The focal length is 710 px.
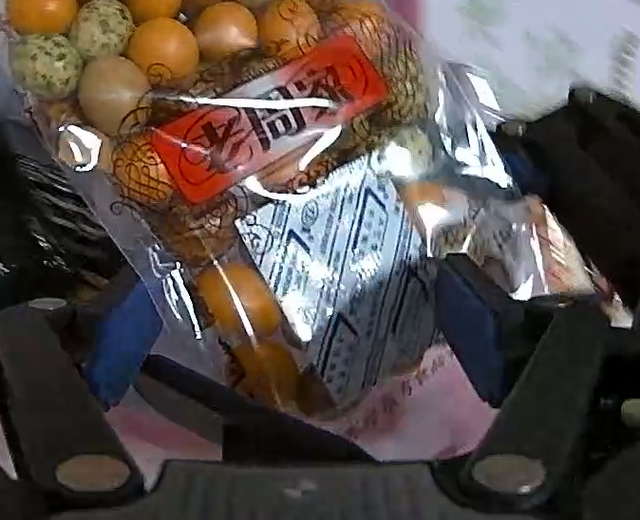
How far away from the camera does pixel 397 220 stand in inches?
6.47

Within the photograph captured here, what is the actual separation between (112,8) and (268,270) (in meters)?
0.067

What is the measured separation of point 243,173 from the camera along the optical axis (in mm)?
151

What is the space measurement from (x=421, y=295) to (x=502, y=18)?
352mm

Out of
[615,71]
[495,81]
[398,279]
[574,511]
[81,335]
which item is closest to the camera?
[574,511]

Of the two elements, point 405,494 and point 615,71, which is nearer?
point 405,494

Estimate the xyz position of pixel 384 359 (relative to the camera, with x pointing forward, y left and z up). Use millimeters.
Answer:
(161, -14, -23)

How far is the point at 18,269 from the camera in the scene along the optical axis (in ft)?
0.763

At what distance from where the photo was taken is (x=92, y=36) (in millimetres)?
143

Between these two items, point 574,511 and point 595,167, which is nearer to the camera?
point 574,511

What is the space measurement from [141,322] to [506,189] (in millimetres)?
105

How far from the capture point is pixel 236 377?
15.3 centimetres

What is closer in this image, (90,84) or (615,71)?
(90,84)

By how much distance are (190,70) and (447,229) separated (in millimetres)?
71

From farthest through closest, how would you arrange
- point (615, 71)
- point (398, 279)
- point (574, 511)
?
point (615, 71) → point (398, 279) → point (574, 511)

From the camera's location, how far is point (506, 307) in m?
0.117

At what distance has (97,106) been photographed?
0.141 m

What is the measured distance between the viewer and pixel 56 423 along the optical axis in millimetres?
74

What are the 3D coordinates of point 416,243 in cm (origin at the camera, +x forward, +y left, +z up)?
(16.6, -2.2, 0.4)

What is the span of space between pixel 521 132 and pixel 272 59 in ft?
0.253

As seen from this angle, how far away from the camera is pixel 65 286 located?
240 mm

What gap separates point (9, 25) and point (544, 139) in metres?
0.140

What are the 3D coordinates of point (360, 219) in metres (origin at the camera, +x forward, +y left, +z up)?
(0.161, -0.009, 0.009)
